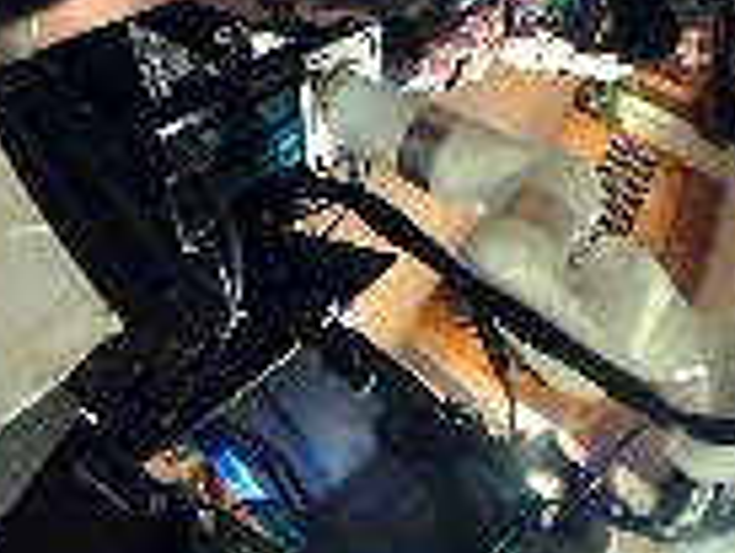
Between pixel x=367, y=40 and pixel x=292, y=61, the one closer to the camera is pixel x=292, y=61.
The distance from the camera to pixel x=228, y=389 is 37.4 cm.
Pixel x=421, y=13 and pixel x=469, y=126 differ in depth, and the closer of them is pixel x=469, y=126.
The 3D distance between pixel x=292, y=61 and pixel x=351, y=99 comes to 8.1 cm.
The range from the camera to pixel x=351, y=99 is 42.5 cm.
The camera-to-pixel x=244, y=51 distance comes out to 37.1 cm.
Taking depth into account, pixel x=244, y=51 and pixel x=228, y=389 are 34.6 cm apart.
